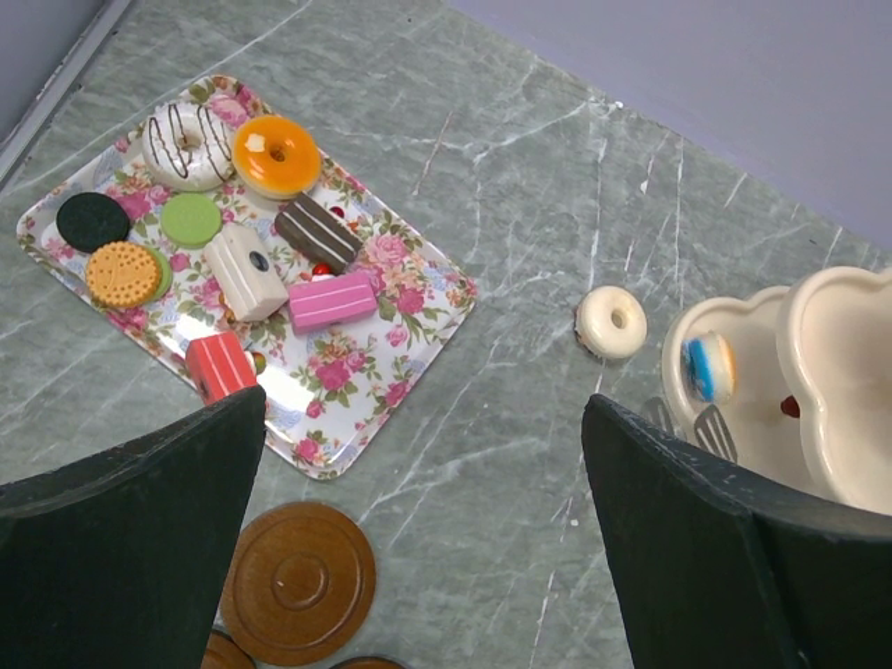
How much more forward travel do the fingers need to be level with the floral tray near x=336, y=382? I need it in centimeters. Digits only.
16.8

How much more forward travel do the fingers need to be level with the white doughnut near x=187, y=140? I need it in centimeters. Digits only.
29.8

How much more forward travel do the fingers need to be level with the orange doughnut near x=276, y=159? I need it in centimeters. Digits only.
30.4

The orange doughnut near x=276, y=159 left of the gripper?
Yep.

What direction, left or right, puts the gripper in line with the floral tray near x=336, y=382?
left

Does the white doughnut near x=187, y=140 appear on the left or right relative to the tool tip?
left

